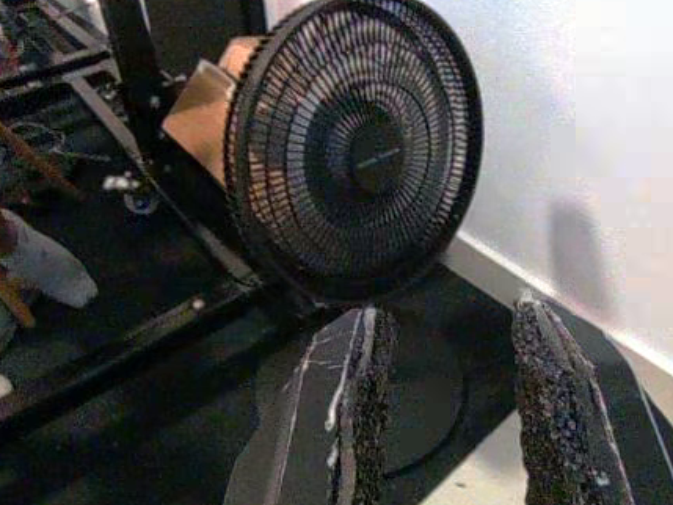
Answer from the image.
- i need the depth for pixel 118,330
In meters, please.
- about 1.086 meters
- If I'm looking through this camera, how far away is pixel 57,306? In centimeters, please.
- about 113.6 centimeters
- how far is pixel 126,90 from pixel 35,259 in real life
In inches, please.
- about 12.7 inches
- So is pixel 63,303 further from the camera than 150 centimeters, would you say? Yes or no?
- no
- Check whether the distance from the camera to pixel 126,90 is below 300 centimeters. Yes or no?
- yes
